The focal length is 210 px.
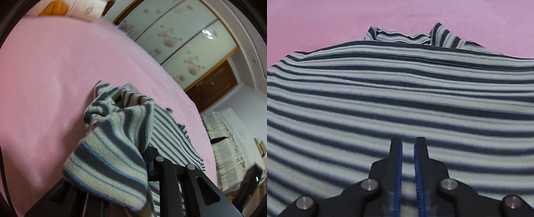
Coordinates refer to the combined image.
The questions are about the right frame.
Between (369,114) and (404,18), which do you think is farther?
(404,18)

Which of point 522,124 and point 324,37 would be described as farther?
point 324,37

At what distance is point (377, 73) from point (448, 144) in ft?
0.402

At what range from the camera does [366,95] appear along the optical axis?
0.747ft

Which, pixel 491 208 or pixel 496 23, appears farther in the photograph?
pixel 496 23

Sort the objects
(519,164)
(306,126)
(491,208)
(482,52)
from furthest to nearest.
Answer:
1. (482,52)
2. (306,126)
3. (519,164)
4. (491,208)

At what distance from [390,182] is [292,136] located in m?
0.156

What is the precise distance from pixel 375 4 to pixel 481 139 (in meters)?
0.387

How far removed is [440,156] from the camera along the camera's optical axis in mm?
171

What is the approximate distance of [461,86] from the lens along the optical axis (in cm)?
22.2

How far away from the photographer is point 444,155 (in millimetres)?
171

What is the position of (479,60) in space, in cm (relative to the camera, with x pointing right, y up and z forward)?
(9.5, 5.7, 23.6)

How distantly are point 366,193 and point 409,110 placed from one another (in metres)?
0.135

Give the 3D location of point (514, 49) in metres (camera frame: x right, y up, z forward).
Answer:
(0.161, 0.081, 0.258)

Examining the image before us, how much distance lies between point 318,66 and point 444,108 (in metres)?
0.185

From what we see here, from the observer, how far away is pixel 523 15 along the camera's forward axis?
0.325 m

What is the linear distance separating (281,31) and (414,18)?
12.99 inches

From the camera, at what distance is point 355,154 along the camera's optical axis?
18.0 centimetres

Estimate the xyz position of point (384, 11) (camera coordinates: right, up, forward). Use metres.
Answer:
(-0.034, 0.196, 0.394)

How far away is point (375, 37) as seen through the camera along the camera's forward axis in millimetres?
297

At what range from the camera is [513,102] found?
197 millimetres

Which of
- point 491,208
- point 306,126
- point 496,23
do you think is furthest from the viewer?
point 496,23

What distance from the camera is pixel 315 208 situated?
7.0 centimetres
